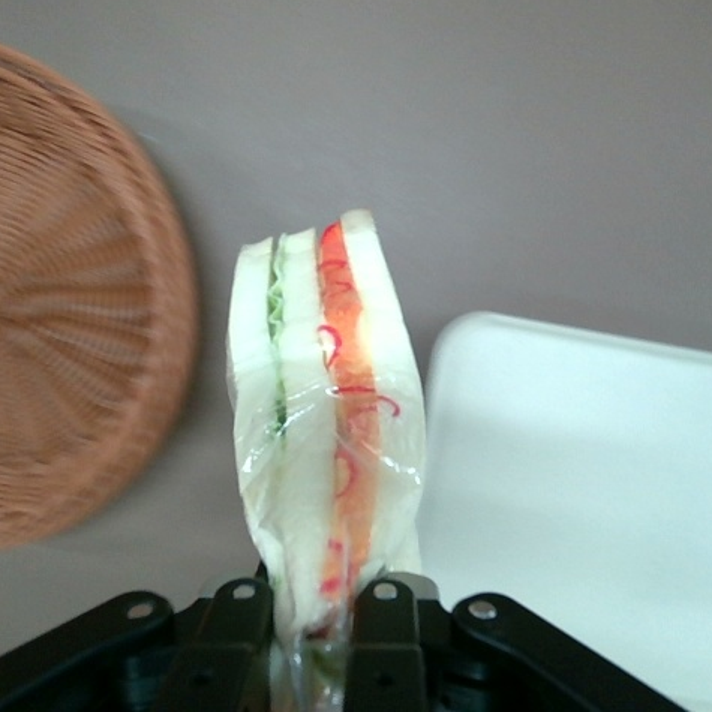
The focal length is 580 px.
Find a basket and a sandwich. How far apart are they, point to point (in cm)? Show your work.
Basket: at (21, 308), depth ≈ 36.9 cm
Sandwich: at (323, 427), depth ≈ 14.9 cm
Offset across the image ≈ 21.8 cm
Depth offset = 36.9 − 14.9 = 22.0 cm
Distance = √(offset across the image² + depth offset²) = √(21.8² + 22.0²) = 31.0 cm
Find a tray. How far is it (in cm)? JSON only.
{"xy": [640, 517], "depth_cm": 39.9}
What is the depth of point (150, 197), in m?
0.316
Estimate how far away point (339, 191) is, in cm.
37.7
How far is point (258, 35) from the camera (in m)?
0.365
